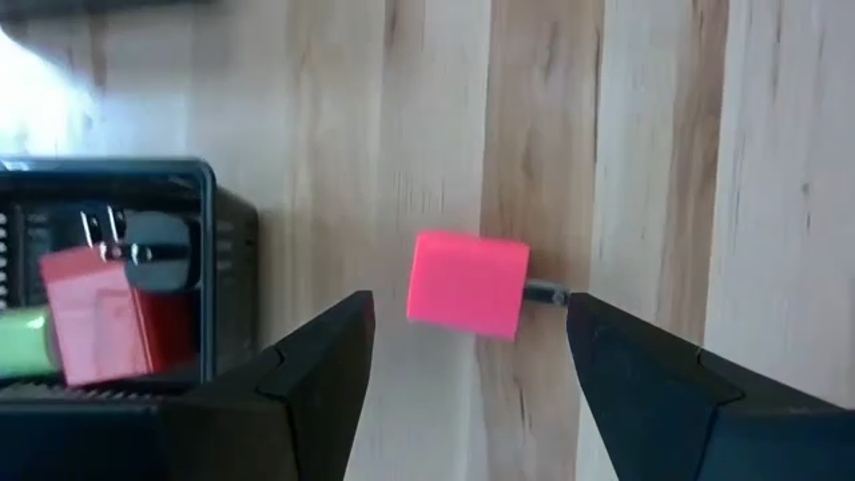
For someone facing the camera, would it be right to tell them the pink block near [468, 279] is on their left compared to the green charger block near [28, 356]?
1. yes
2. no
1
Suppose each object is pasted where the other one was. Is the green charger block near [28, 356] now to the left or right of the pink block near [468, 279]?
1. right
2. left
1
